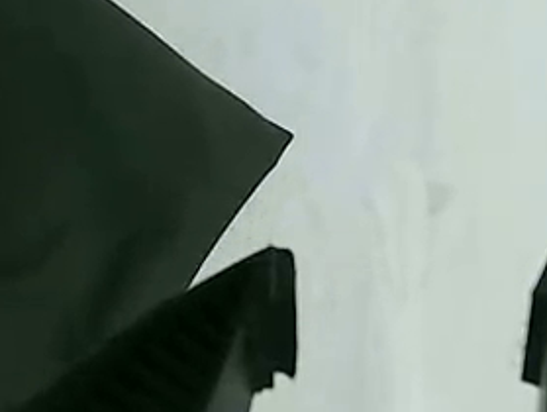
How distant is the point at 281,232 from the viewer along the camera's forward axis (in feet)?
1.018

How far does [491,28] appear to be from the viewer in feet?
1.063

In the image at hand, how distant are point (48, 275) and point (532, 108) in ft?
0.586

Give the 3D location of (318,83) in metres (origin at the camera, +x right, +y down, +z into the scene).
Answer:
(0.016, -0.044, 0.318)

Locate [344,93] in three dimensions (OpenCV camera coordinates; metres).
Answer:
(0.026, -0.041, 0.318)

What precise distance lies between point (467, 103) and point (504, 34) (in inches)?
1.22

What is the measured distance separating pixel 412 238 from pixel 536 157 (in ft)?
0.182

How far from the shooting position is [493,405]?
0.305 metres

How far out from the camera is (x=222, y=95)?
293 millimetres

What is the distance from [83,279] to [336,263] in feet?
0.279

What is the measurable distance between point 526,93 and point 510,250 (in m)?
0.059

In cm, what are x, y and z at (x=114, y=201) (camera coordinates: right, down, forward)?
(-4.9, -0.2, 27.8)

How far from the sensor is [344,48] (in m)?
0.320

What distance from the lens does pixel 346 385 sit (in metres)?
0.304

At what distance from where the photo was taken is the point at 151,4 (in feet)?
1.047

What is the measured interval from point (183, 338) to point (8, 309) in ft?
0.583

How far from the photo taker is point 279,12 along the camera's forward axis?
1.053 ft

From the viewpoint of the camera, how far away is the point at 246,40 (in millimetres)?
319
